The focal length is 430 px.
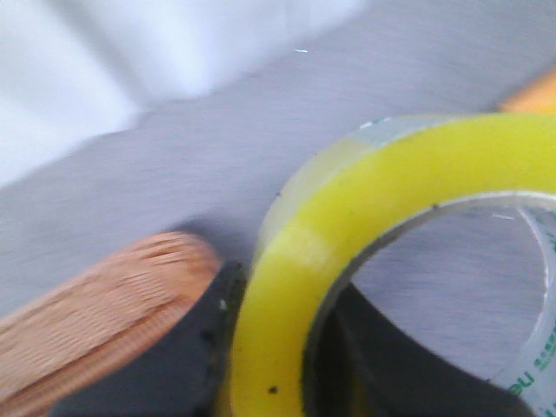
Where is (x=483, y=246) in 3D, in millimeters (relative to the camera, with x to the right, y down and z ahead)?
(160, 43, 337)

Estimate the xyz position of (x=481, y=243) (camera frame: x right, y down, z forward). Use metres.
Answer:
(0.159, 0.041, 0.338)

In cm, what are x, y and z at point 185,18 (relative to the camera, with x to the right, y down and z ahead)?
(-7.3, -13.5, 33.7)

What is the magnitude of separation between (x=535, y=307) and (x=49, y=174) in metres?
0.428

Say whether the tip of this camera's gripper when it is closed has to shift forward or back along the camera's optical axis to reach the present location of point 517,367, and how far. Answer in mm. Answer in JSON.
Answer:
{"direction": "forward", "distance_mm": 19}

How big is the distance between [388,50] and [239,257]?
0.241 m

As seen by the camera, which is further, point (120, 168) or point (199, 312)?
point (120, 168)

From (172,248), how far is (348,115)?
0.653 feet

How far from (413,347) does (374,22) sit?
1.337 feet

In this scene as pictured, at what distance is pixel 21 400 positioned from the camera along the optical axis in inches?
12.25

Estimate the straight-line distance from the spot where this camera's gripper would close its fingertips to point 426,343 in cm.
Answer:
24.2

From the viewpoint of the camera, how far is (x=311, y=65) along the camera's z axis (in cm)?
41.5

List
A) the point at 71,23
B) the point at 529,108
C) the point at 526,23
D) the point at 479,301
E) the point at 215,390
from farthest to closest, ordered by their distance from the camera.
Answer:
the point at 526,23 > the point at 529,108 > the point at 479,301 > the point at 71,23 > the point at 215,390

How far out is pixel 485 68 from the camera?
393 mm

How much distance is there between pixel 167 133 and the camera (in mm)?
408

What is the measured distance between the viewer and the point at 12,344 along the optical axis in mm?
311

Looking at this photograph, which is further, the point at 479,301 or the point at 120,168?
the point at 120,168

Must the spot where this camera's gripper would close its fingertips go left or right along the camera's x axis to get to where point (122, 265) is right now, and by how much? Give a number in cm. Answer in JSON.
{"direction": "left", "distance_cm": 10.8}

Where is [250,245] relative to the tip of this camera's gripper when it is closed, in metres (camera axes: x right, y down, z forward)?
(-0.023, 0.012, 0.243)

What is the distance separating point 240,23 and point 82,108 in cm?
15.2

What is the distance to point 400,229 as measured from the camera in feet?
0.257

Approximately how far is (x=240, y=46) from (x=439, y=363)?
354 millimetres

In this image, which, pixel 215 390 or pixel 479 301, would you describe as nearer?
pixel 215 390

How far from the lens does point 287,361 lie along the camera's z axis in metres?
0.080

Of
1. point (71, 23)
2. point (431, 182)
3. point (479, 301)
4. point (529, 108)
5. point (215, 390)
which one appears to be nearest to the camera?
point (215, 390)

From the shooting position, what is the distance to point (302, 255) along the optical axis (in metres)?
0.079

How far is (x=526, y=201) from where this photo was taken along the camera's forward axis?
78mm
